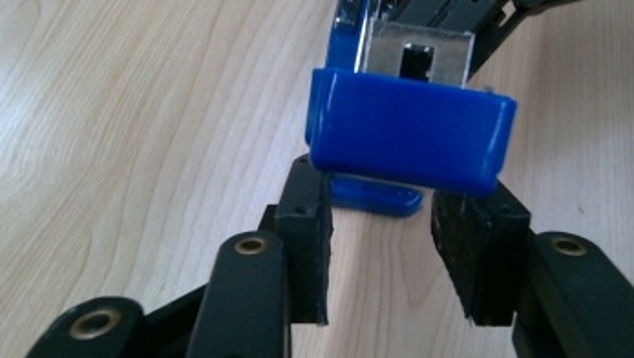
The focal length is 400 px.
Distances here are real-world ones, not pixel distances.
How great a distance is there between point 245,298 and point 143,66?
172 mm

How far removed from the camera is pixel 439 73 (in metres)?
0.067

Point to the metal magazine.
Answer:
(417, 55)

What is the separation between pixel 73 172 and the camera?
0.175 metres

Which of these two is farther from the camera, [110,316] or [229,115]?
[229,115]

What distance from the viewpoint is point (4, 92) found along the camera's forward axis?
7.54 inches

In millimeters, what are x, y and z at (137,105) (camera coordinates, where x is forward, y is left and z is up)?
(188, 82, 34)

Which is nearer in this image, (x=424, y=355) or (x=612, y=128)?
(x=424, y=355)

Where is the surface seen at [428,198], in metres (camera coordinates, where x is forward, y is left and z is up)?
(0.167, -0.048, -0.008)

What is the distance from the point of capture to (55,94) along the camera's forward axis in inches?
7.53

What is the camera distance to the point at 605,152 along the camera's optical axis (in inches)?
6.88

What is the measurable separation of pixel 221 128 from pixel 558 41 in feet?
0.587

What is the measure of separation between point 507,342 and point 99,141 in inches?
7.39

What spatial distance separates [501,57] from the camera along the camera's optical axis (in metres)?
0.197

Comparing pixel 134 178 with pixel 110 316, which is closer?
pixel 110 316

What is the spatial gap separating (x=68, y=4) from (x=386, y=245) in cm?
20.3

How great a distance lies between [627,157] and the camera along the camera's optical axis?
0.569 ft

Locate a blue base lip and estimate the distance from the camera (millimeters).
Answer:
(379,198), 159 millimeters

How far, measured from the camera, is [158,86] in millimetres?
192
